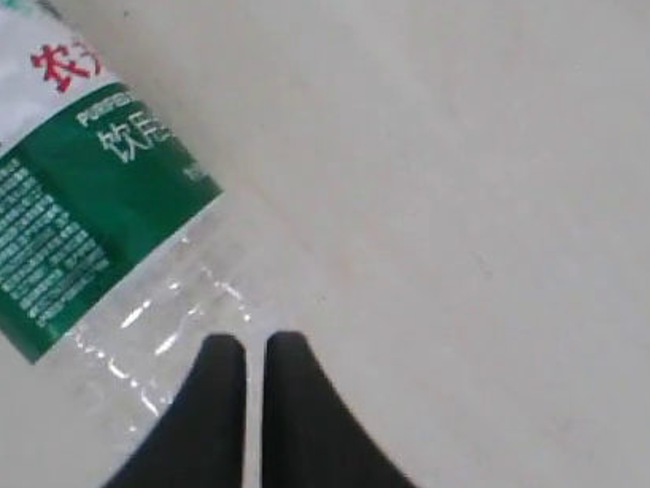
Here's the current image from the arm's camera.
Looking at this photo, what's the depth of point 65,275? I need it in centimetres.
It's about 16.8 cm away.
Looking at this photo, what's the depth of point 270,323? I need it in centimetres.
It's about 23.1 cm away.
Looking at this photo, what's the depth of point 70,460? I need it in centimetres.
It's about 23.2 cm away.
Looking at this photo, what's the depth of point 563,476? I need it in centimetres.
It's about 23.7 cm away.
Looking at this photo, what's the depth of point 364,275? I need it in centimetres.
It's about 23.1 cm away.
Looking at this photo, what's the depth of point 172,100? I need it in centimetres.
It's about 22.6 cm away.
